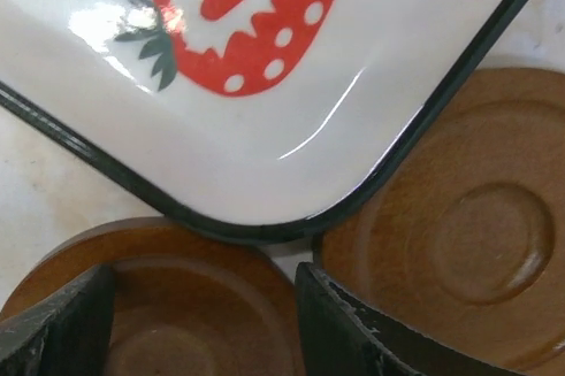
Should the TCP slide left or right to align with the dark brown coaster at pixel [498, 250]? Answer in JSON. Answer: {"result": "right"}
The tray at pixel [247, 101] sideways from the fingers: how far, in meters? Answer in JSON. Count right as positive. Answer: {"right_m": 0.013}
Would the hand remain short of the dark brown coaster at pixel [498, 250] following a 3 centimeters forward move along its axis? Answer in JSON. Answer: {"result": false}
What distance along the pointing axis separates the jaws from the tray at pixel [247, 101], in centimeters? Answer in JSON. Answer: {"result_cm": 4.0}
